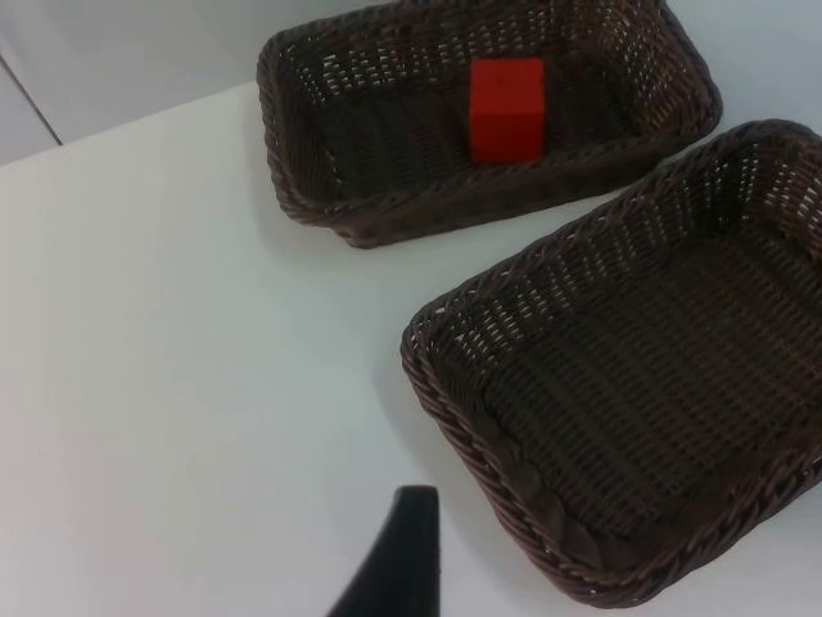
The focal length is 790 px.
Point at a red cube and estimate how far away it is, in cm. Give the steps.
Location: (506, 86)
Opposite edges: (470, 110), (545, 110)
Size in pixels = 545 − 470 = 75 px
Actual size ≈ 4.9 cm
Depth = focal length × actual size / size in pixels = 790 × 4.9 / 75 = 51.6 cm
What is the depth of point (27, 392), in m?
0.530
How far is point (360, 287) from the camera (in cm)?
54.5
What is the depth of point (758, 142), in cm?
49.2
